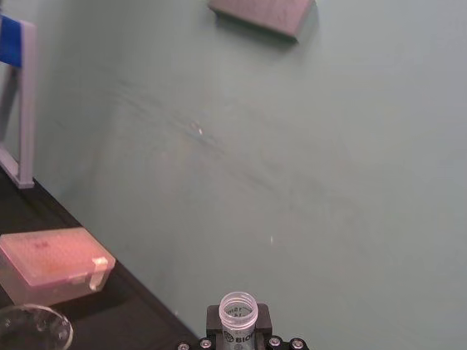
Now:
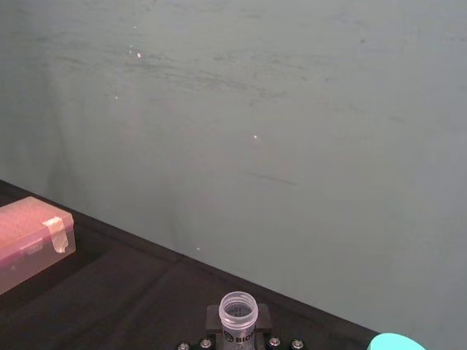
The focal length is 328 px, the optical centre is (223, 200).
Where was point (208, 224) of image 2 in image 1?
[196, 294]
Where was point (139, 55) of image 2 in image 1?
[200, 131]
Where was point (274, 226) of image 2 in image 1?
hidden
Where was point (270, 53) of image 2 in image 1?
[310, 179]
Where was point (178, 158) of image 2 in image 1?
[195, 226]
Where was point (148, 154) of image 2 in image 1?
[169, 211]
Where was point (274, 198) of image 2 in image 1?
[267, 296]
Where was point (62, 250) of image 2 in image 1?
[94, 287]
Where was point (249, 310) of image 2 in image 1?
on the gripper
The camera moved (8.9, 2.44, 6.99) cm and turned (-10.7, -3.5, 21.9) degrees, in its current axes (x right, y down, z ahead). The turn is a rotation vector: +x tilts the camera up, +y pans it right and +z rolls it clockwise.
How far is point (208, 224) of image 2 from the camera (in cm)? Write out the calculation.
Match in image 1: (196, 294)
Lens distortion: small
Corrected for the turn = (196, 294) rotated by (10.7, 3.5, -21.9) degrees = (241, 231)
Shift in x = 241 − 208 = 33 px
Pixels from centre = 241 − 223 = 18 px
Depth = (focal length × move right − pixels from centre × move ahead) / shift = (328 × 8.9 − 18 × 6.99) / 33 = (2919.2 − 125.82) / 33 = 2793.38 / 33 = 84.6 cm
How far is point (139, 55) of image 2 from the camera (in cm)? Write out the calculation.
Match in image 1: (200, 131)
Lens distortion: small
Corrected for the turn = (200, 131) rotated by (10.7, 3.5, -21.9) degrees = (182, 76)
Shift in x = 182 − 139 = 43 px
Pixels from centre = 182 − 223 = -41 px
Depth = (focal length × move right − pixels from centre × move ahead) / shift = (328 × 8.9 − (-41) × 6.99) / 43 = (2919.2 − (-286.59)) / 43 = 3205.79 / 43 = 74.6 cm
